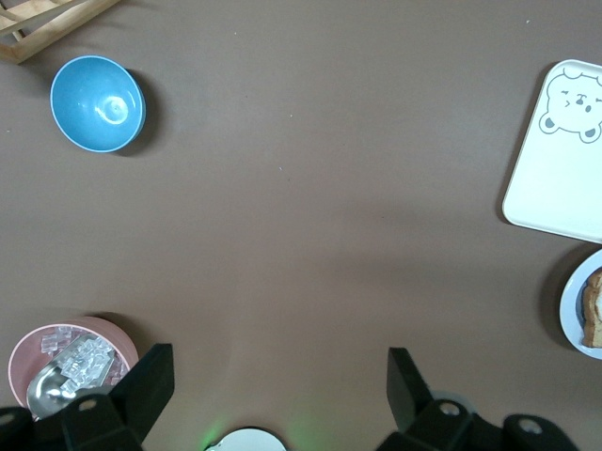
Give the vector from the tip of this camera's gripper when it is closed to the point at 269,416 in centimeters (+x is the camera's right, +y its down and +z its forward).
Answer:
(-5.6, 29.9, 53.6)

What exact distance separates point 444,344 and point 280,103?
516mm

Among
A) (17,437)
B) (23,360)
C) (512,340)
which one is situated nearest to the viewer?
(17,437)

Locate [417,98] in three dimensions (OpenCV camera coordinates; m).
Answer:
(0.181, -0.210, 0.580)

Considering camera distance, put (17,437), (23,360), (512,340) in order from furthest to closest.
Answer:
1. (512,340)
2. (23,360)
3. (17,437)

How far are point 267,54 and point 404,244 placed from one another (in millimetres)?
383

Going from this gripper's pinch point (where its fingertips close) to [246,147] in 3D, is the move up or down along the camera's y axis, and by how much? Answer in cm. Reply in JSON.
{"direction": "up", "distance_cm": 19.6}

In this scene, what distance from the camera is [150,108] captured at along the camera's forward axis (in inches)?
22.84

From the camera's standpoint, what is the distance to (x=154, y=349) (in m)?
0.144

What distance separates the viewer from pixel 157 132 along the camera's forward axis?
58.8 cm

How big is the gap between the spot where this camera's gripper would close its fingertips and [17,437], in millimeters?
95

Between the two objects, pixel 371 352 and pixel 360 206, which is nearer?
pixel 360 206

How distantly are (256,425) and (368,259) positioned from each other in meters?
0.392

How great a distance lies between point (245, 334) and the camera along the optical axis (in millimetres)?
663

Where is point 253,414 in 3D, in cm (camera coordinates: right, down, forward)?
(-9.7, 35.7, 69.9)

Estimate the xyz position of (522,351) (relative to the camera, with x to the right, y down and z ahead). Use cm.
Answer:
(40.7, 22.8, 67.4)

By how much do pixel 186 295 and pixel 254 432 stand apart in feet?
0.985

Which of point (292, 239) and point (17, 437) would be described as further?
point (292, 239)

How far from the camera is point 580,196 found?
0.611 m

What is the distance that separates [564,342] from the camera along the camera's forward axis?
0.670m

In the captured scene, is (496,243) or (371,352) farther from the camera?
(371,352)

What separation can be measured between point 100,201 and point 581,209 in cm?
81.7

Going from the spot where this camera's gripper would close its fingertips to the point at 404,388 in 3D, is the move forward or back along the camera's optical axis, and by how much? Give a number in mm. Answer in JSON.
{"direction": "back", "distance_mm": 43}

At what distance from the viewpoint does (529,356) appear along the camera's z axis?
2.218 feet

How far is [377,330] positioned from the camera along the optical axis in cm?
66.3

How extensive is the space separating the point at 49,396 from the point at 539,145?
3.003ft

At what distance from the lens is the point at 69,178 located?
60.2 cm
